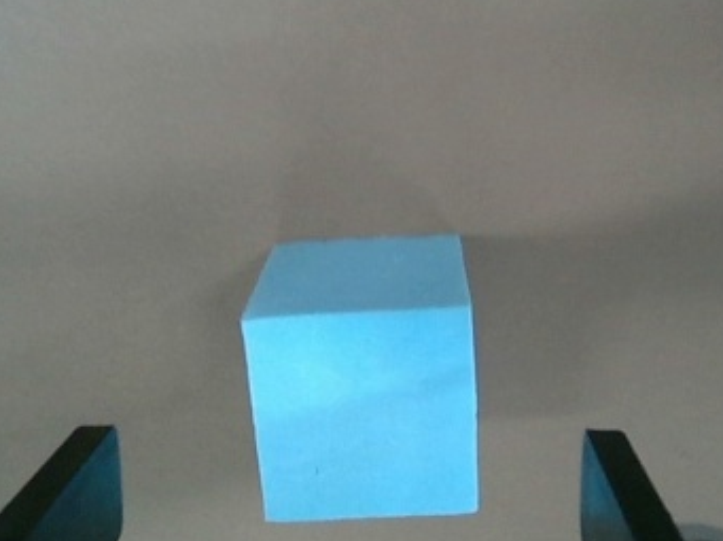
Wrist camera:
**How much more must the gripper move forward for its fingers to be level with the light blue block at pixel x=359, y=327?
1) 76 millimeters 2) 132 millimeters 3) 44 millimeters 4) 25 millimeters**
3) 44 millimeters

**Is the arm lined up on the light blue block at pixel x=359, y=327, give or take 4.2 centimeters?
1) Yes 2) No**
1) Yes

